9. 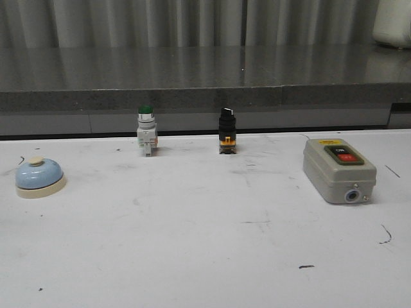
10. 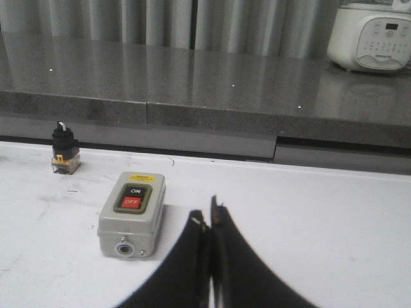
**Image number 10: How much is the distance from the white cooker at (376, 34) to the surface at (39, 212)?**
33.2in

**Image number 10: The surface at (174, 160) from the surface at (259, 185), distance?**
5.9in

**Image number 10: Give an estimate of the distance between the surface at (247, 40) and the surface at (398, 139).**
27.4in

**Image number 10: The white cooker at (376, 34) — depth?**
31.8in

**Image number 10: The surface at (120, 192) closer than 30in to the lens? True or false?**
True

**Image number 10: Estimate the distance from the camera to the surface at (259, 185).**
19.2in

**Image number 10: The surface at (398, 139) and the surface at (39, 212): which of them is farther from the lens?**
The surface at (398, 139)

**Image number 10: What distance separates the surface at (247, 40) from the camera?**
43.0in

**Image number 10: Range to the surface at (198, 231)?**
3.7in

